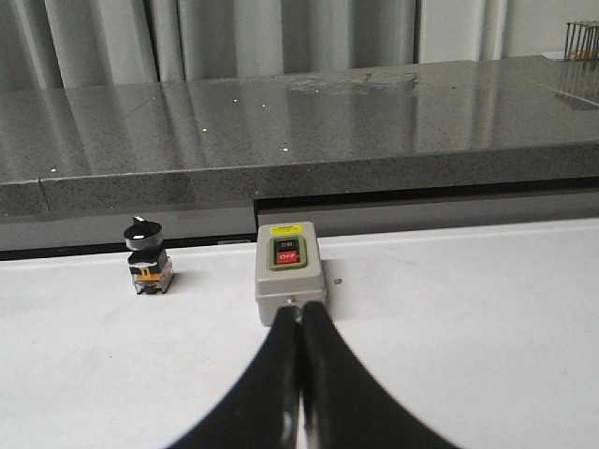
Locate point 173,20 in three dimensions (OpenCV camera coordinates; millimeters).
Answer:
(-262, -414, 992)

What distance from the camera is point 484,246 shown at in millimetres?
499

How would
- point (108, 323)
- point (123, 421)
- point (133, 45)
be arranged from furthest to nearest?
point (133, 45), point (108, 323), point (123, 421)

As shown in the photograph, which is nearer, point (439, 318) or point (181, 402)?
point (181, 402)

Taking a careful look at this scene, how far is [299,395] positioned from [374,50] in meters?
1.081

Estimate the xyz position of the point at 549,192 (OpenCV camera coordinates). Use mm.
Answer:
(289, -24, 529)

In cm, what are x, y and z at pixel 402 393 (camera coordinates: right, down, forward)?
(7.5, 12.7, 32.8)

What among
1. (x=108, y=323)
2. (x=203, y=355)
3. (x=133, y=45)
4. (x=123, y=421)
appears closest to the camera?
(x=123, y=421)

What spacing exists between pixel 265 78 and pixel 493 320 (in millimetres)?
775

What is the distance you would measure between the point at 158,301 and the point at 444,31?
88.0 centimetres

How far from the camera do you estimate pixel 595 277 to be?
436 millimetres

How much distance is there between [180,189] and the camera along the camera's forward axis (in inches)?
19.87

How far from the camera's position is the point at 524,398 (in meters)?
0.317

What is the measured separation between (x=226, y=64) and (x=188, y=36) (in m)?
0.114

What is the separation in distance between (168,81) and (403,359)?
87.9 cm

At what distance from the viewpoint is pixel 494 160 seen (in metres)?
0.496

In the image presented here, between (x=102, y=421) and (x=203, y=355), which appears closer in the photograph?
(x=102, y=421)

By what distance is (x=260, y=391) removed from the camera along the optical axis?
75mm

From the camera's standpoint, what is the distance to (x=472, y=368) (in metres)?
0.344

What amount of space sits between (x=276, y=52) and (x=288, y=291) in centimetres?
79.5

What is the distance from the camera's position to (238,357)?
37.1 cm

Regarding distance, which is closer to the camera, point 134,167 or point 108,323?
point 108,323

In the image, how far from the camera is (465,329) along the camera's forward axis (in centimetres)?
38.2
